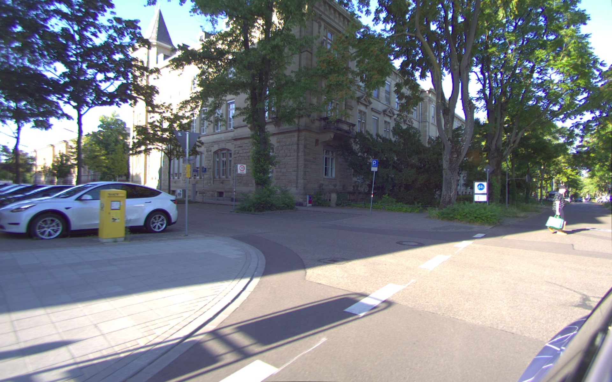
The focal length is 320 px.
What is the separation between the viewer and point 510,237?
1057 centimetres

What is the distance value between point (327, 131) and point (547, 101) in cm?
1631

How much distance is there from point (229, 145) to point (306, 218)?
18182 millimetres

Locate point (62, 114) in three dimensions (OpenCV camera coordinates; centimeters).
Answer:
(-1539, -453, 2034)

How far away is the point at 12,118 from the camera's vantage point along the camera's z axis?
18817 millimetres

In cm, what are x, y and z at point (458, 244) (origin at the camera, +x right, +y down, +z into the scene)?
(435, 153, 882)

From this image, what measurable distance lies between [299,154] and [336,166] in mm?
4810

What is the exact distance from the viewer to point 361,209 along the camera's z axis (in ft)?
69.1

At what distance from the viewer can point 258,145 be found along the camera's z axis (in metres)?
20.2

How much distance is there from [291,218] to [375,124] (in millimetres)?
24947

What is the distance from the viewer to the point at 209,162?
34.2 meters

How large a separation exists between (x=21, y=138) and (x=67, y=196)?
1734 centimetres

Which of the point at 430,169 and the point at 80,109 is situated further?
the point at 430,169

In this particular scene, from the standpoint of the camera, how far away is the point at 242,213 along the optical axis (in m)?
19.2

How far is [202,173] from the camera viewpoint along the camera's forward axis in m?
30.5

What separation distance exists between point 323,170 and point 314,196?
2877 millimetres

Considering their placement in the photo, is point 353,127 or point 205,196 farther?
point 205,196

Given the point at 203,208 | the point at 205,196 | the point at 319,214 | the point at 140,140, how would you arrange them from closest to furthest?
1. the point at 319,214
2. the point at 203,208
3. the point at 140,140
4. the point at 205,196

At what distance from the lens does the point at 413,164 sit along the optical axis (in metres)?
22.6

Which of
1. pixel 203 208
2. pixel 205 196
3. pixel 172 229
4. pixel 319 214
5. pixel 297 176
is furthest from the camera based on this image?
pixel 205 196

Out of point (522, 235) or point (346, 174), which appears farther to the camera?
point (346, 174)

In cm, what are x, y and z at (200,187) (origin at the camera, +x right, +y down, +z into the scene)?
(-1119, 5, 3507)

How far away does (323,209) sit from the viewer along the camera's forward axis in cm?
2079
